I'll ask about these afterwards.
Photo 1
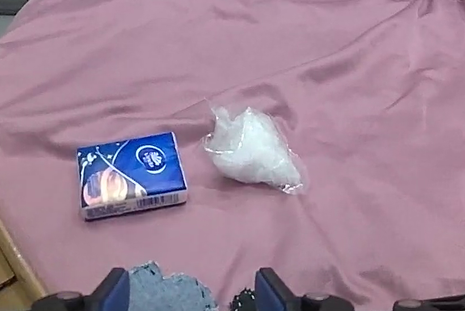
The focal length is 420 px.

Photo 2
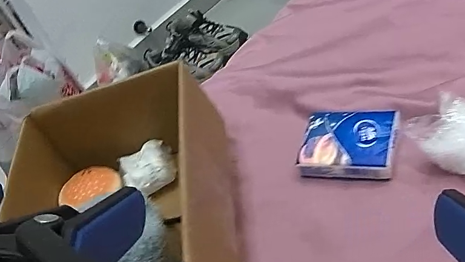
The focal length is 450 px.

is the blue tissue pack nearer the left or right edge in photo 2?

right

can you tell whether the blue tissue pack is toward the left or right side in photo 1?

left

